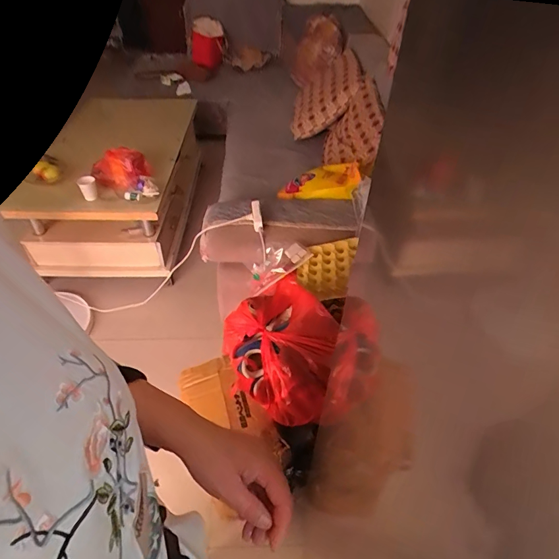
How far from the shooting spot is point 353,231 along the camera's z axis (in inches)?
54.89

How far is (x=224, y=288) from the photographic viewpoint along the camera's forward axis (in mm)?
1435

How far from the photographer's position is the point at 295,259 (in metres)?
1.315

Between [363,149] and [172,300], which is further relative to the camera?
[172,300]

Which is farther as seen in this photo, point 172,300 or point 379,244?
point 172,300

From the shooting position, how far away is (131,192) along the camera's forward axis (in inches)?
62.25

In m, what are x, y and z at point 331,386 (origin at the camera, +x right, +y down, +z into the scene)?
(0.119, 0.247, 0.911)

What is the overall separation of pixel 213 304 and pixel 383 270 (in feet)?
2.499

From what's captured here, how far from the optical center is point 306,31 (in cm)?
220.4

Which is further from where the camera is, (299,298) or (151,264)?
(151,264)

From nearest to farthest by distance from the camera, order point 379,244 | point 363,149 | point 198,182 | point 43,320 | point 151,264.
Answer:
point 43,320, point 379,244, point 363,149, point 151,264, point 198,182

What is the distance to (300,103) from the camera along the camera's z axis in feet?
6.961

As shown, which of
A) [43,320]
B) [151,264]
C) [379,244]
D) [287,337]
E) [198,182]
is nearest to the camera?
[43,320]

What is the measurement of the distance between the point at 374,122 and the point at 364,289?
2.140 ft

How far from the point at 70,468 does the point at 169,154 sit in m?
1.919

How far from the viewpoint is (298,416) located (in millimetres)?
946

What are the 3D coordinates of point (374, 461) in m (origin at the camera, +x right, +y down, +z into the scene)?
(0.230, 0.442, 0.963)

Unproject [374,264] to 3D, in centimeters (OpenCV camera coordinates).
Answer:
(35.1, -5.7, 145.6)

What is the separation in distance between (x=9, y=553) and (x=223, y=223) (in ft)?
4.298

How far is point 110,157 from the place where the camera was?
5.352 ft

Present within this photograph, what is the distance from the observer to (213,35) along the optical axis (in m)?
2.445

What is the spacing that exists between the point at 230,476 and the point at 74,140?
6.445ft

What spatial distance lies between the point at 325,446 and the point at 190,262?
1089mm
